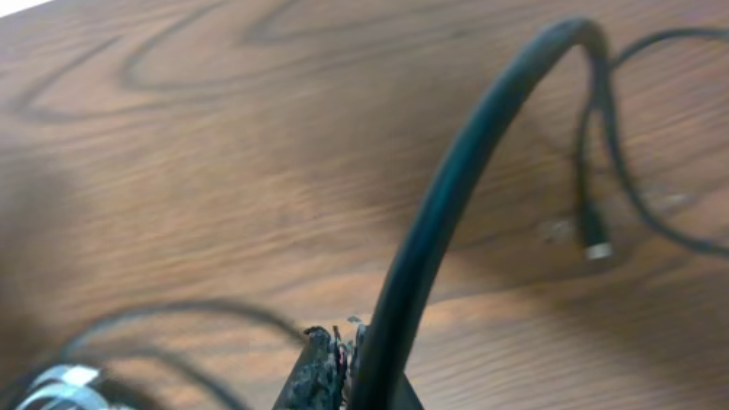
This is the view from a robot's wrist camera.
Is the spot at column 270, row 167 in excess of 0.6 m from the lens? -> no
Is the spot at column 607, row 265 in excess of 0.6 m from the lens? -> no
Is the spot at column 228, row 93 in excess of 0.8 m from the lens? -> no
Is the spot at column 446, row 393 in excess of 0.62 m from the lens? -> no
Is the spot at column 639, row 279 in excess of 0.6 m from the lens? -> no
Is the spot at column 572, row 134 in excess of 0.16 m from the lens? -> yes
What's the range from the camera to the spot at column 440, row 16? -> ~0.341 m
